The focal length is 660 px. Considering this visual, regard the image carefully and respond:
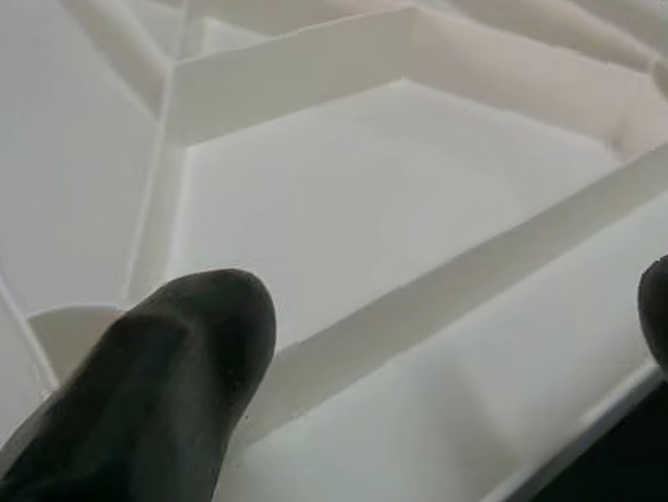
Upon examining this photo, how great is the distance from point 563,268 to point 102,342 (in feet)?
0.508

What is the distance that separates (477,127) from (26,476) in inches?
8.43

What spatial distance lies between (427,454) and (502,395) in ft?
0.083

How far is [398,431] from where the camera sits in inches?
6.27

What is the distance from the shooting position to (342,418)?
0.527 ft

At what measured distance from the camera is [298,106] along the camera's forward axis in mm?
243

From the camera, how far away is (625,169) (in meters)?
0.204

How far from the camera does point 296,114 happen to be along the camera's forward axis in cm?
24.3

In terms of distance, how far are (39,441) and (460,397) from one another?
11.9 centimetres

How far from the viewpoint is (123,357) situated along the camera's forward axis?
71mm

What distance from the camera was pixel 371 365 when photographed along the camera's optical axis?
0.168 meters

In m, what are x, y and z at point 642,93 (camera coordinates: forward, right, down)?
(0.237, 0.116, -0.059)

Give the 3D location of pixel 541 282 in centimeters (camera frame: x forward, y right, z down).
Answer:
(19.2, 6.2, 1.0)

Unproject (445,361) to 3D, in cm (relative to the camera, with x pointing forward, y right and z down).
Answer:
(17.2, 2.9, 2.9)

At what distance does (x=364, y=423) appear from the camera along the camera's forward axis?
16.0 cm

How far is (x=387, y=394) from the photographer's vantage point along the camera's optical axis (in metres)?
0.165

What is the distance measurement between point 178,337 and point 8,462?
0.020m
